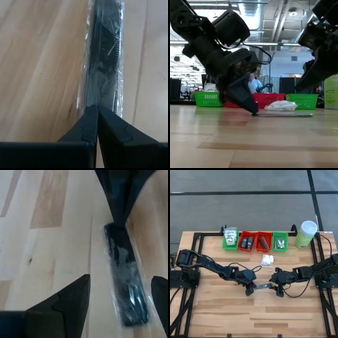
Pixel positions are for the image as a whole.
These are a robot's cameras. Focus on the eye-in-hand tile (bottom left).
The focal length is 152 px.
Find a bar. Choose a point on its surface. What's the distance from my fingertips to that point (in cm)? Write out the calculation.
Where the fingertips would meet: at (121, 280), depth ≈ 10.9 cm
Bar: at (126, 282), depth ≈ 16.5 cm
Ahead = object depth − fingertip depth = 16.5 − 10.9 = 5.6 cm
Right of the fingertips ≈ 1.1 cm
Down from the fingertips ≈ 1.2 cm
Distance = √(ahead² + right² + down²) = √(5.6² + 1.1² + 1.2²) = 5.8 cm
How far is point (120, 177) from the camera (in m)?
0.155
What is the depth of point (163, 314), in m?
0.087
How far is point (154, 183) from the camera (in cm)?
22.7
